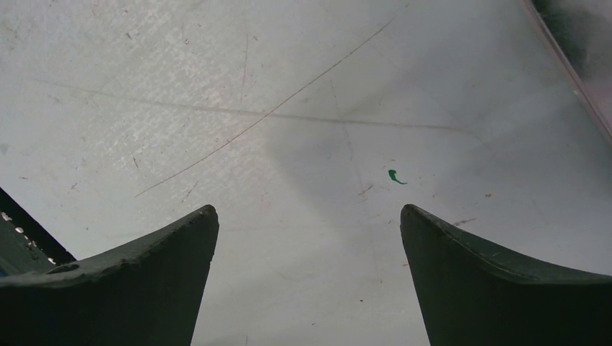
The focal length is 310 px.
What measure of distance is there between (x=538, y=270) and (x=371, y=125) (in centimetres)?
10.7

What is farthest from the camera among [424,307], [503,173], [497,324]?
[503,173]

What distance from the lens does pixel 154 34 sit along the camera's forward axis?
0.161 metres

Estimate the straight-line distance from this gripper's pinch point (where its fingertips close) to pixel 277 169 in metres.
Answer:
0.044

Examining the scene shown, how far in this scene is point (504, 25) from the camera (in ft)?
0.443

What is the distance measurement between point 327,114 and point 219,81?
0.060 meters

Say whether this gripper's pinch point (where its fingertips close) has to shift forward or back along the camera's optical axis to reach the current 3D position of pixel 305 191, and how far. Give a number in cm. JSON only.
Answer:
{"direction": "forward", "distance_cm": 3.8}

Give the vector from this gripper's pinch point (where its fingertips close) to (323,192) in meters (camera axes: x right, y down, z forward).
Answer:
(0.010, -0.006, 0.036)

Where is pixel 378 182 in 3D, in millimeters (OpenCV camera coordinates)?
(40, 5, 177)

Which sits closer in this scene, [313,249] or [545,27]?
[545,27]

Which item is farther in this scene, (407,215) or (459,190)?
(459,190)

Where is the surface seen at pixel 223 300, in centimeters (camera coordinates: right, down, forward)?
(-6.7, 10.0, 24.1)

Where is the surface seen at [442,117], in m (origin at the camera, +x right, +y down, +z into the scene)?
(0.067, -0.028, 0.156)

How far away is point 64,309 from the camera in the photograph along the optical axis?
58 millimetres

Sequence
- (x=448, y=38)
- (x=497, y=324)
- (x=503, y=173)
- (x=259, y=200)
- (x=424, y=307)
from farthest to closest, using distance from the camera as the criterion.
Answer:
(x=259, y=200), (x=503, y=173), (x=448, y=38), (x=424, y=307), (x=497, y=324)

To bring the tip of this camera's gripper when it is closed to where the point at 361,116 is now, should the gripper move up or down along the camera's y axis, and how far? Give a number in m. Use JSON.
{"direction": "up", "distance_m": 0.048}

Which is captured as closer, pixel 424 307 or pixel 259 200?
pixel 424 307

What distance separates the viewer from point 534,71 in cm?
14.0

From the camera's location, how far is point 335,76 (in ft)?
0.511

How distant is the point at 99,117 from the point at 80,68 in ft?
0.093

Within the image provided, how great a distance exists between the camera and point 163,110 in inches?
7.05

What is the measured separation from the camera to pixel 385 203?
0.182 m

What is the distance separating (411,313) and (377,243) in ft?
0.214

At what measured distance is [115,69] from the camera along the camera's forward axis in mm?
173

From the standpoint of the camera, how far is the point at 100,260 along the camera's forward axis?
0.083 meters

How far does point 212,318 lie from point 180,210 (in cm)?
10.4

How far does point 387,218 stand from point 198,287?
0.366 ft
